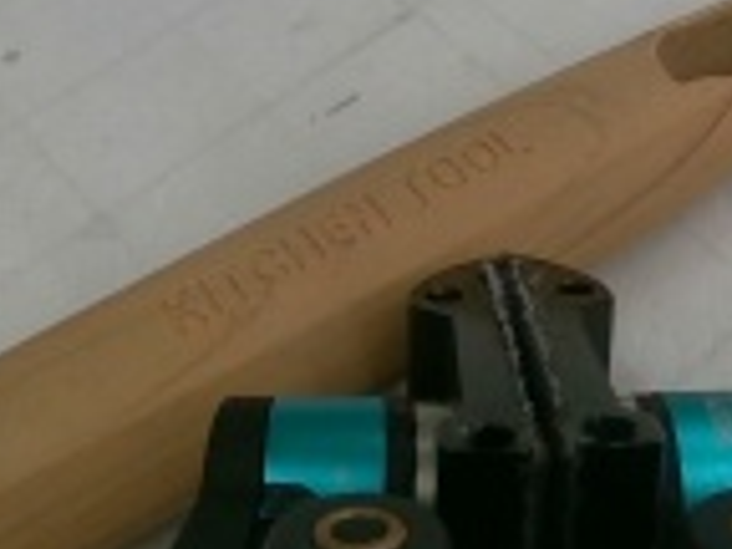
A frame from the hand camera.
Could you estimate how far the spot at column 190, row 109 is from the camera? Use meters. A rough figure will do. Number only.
0.14

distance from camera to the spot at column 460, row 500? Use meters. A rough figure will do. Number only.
0.07

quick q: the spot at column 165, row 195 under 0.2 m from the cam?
yes

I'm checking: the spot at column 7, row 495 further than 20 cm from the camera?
no

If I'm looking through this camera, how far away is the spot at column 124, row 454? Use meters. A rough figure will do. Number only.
0.09

